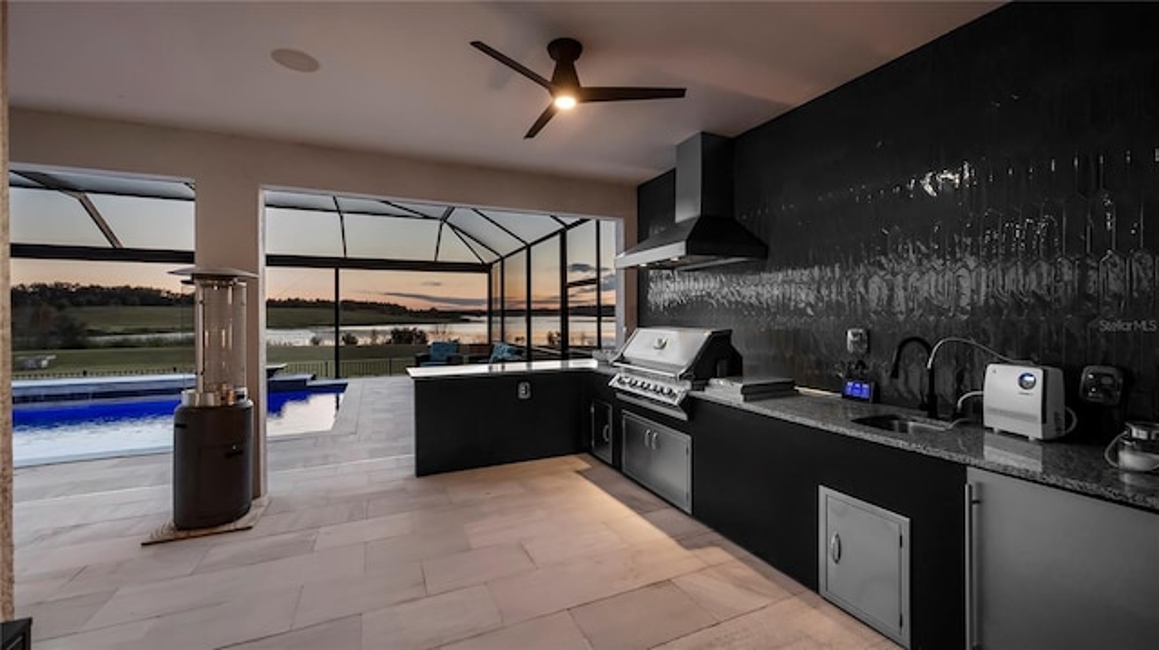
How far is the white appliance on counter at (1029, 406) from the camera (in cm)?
178.5
